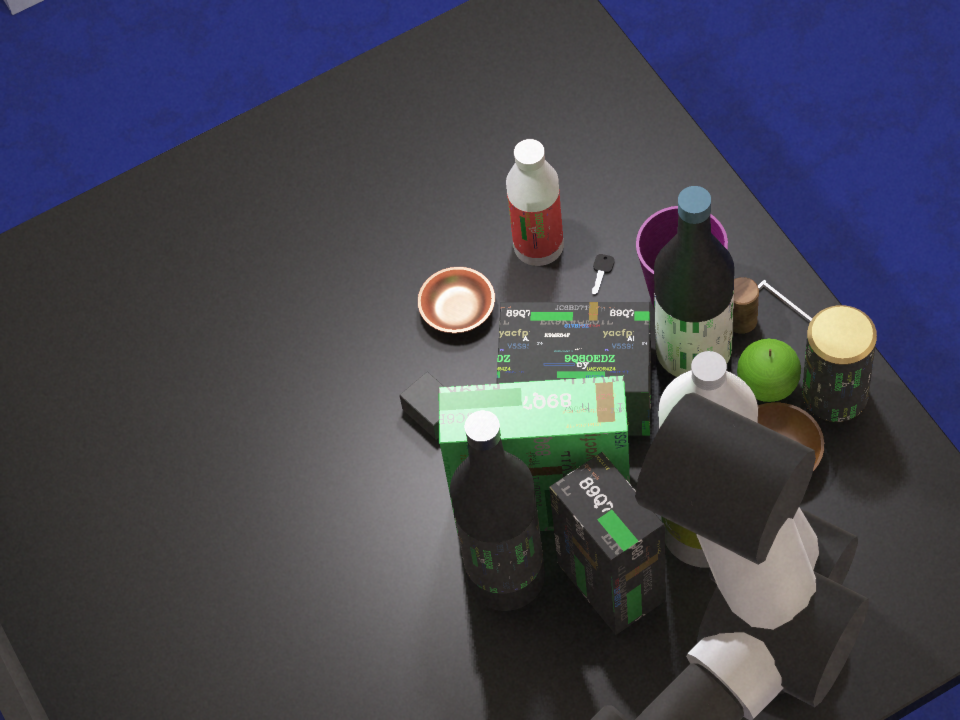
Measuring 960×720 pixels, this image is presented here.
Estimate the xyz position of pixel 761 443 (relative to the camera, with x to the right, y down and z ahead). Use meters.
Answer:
(0.201, 0.060, 1.623)

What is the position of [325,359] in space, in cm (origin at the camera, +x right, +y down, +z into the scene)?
(-16.0, -0.1, 234.8)

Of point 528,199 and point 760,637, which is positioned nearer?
point 760,637

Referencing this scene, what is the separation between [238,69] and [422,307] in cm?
125.7

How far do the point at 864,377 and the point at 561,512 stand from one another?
13.54 inches

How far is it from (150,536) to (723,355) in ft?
1.96

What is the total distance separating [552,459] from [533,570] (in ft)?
0.38

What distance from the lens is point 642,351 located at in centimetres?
222.0

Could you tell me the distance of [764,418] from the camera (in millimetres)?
2260

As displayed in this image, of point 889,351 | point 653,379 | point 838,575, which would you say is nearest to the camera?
point 838,575

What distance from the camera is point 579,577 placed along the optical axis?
7.094 ft

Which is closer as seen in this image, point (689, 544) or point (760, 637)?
point (760, 637)

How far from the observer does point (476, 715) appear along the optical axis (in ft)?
7.01

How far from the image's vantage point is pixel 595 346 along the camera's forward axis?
2.23m

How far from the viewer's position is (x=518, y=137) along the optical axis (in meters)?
2.47

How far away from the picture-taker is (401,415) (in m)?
2.31

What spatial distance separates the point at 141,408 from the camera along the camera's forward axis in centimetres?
233.5
